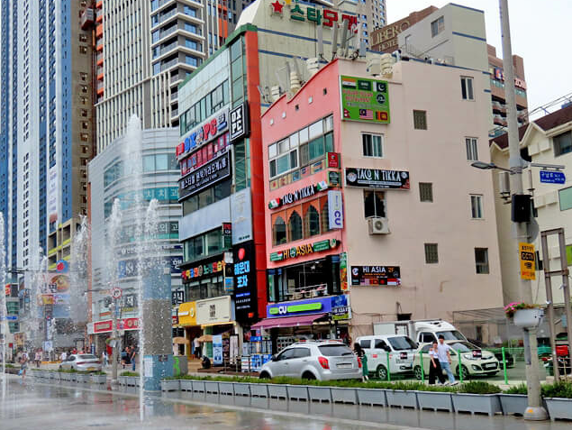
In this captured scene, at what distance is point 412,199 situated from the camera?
43.2 metres

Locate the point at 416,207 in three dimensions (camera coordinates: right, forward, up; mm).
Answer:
(8184, 43190, 438)

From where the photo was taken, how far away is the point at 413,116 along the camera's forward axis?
44593 mm

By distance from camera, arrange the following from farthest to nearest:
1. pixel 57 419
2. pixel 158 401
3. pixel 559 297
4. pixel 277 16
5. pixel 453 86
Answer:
pixel 277 16 > pixel 453 86 > pixel 559 297 > pixel 158 401 > pixel 57 419

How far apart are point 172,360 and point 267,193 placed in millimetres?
20322

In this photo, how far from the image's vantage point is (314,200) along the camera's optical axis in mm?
42522

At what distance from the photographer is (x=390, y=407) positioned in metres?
17.9

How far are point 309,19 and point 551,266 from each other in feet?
98.6

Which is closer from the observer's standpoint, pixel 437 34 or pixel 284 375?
pixel 284 375

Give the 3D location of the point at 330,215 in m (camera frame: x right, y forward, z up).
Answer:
(2.60, 40.49, -0.01)

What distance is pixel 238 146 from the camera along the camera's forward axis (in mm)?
52394

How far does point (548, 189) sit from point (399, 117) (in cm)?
993

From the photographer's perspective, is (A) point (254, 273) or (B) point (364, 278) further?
(A) point (254, 273)

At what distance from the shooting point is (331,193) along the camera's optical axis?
1604 inches

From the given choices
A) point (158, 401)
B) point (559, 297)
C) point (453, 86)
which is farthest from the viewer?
point (453, 86)

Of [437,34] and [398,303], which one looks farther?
[437,34]

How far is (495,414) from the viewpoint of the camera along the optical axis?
1544 centimetres

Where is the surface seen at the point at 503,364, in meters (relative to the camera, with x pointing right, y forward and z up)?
(6.69, 21.05, -4.60)

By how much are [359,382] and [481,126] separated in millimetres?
31332

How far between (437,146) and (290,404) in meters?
28.1

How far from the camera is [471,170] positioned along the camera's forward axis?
1812 inches

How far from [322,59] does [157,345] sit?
2607 cm

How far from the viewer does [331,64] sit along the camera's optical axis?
4248 centimetres
